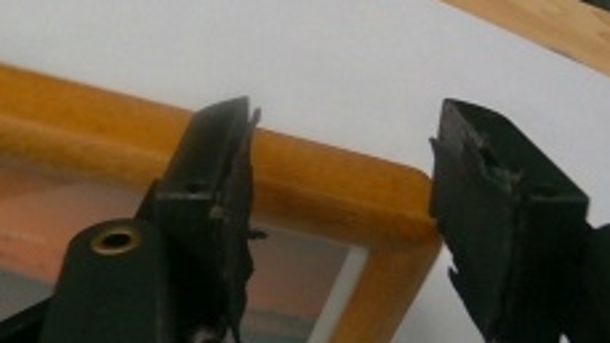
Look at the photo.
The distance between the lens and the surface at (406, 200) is 4.8 in.
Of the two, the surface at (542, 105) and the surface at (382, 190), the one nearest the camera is the surface at (382, 190).
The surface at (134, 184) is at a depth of 4.6 in.
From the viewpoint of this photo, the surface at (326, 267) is 5.2 in away.
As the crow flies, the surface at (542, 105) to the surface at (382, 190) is 8.8 in.
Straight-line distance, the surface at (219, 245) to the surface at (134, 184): 2.0 in.
